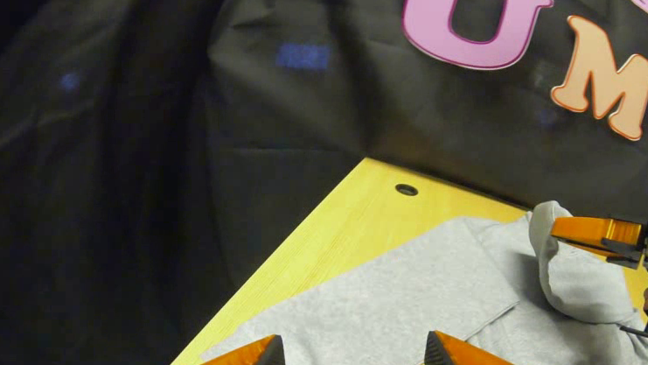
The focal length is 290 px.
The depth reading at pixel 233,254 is 0.78 meters.
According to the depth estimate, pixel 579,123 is 0.44 meters from the camera.
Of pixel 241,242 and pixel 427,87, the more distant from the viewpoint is pixel 241,242.
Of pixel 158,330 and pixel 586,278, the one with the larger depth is pixel 158,330.
